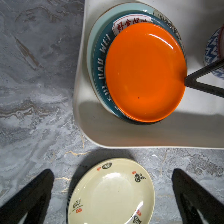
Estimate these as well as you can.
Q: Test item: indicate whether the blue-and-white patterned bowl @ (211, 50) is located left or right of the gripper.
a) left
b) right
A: b)
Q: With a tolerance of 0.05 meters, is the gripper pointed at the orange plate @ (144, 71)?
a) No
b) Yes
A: a)
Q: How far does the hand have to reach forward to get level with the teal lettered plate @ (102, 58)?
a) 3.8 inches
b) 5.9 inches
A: b)
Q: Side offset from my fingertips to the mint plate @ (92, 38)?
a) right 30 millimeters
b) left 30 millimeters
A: b)
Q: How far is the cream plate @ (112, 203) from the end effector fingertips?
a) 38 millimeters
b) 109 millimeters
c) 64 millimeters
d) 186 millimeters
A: d)
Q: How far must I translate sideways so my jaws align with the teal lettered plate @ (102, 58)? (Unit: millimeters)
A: Left 16 millimeters
